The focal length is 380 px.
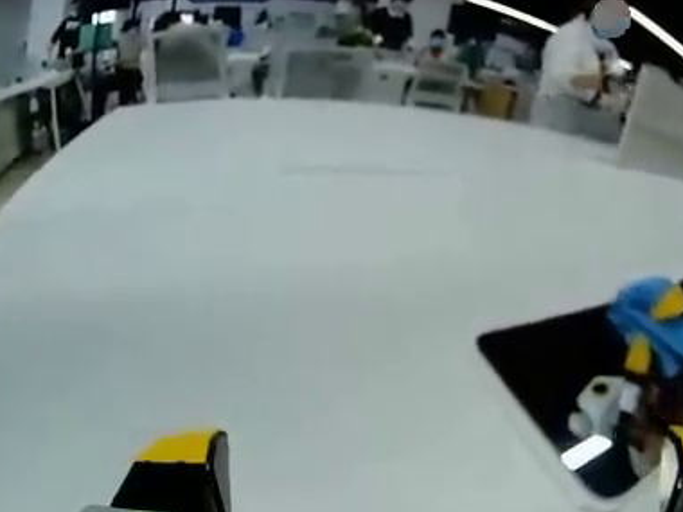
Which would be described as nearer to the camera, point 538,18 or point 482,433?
point 482,433

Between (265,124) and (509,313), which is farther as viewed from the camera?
(265,124)

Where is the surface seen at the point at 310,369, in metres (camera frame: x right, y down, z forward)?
(-0.023, 0.075, 0.249)

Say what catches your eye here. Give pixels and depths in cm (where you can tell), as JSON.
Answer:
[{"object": "blue cloth", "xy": [660, 320], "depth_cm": 26.4}, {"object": "mirror", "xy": [595, 376]}, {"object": "bench", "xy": [290, 279], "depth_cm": 33.3}]

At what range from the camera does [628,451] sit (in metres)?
0.174

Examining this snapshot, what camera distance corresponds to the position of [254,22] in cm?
430.1

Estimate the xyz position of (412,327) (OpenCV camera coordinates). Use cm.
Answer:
(5.4, 5.6, 28.9)

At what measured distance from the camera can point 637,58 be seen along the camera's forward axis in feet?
11.896

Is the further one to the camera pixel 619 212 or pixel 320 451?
pixel 619 212

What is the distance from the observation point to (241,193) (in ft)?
1.580

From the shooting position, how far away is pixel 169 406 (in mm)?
211

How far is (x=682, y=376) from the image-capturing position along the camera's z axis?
22.7 cm

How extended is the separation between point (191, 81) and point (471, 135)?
1.603 meters

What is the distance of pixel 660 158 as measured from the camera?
1017 mm

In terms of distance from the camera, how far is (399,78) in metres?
2.959

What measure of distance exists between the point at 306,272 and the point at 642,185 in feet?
3.377

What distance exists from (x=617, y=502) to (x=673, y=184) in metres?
1.410

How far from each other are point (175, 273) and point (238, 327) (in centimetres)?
9.6
